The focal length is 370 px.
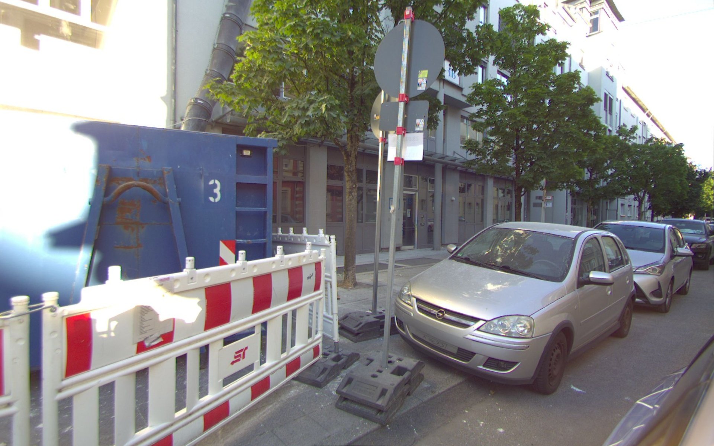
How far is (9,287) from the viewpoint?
2.74m

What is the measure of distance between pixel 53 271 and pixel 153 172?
104cm

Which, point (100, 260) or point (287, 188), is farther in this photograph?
point (287, 188)

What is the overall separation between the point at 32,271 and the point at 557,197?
3124cm

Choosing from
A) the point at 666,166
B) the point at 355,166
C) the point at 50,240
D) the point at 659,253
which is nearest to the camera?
the point at 50,240

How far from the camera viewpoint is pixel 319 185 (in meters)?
11.5

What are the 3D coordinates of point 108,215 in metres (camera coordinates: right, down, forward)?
(-2.02, -0.03, 3.06)

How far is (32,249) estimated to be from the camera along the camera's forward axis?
9.22 ft

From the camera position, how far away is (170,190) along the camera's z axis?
3.10 metres

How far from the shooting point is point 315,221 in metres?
11.5

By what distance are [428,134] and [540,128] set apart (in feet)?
34.4

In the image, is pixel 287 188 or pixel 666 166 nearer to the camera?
pixel 287 188

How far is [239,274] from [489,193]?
48.9 ft

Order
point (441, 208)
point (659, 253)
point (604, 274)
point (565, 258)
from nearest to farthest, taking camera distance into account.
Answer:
point (565, 258)
point (604, 274)
point (659, 253)
point (441, 208)

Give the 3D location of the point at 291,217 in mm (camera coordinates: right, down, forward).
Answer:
(-1818, -32, 11044)

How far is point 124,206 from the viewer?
308cm

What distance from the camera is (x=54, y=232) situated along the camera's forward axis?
2869 millimetres

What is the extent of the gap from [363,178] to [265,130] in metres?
7.07

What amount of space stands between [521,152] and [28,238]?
11138mm

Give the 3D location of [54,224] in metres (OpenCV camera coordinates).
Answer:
(-2.32, 0.04, 2.87)

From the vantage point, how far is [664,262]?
6146 millimetres

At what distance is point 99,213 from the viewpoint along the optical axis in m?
2.89

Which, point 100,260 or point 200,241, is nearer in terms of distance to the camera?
point 100,260
